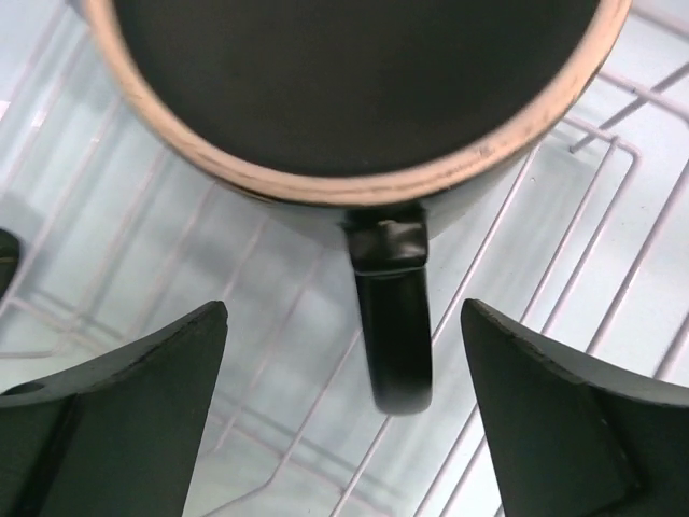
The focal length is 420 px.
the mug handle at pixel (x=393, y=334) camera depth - 10.0 cm
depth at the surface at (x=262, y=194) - 7.7 cm
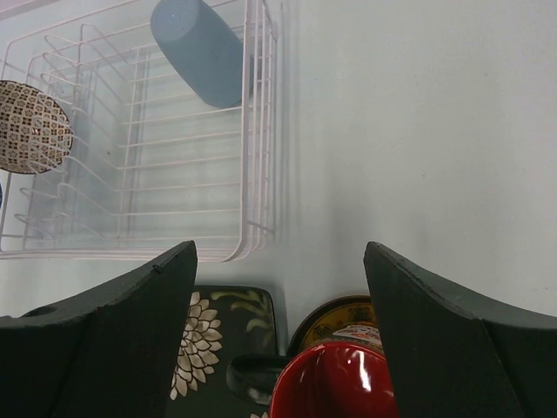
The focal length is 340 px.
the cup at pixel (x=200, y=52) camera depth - 32.2 cm
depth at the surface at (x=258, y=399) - 24.0 cm
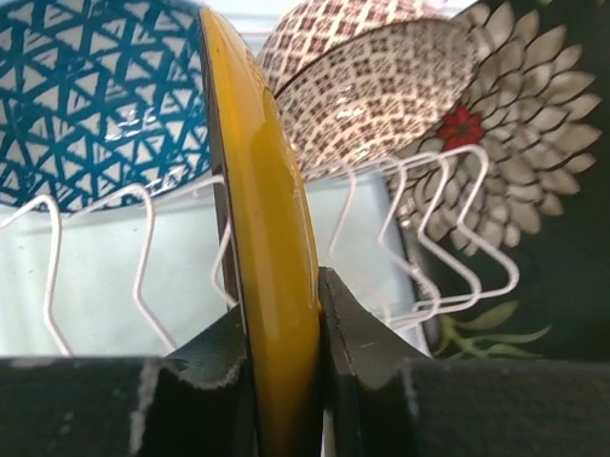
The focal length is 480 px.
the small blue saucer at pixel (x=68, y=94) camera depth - 20.7 cm
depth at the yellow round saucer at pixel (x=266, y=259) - 8.7 cm
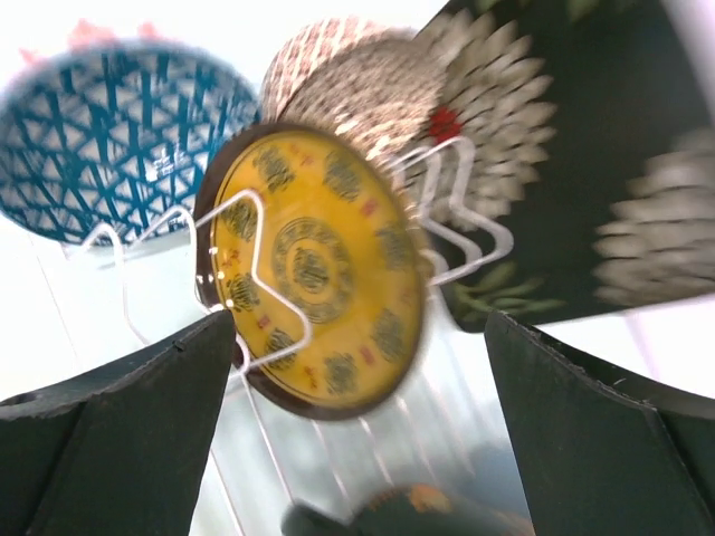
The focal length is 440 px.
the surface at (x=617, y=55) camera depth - 20.2 cm
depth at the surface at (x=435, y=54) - 26.9 cm
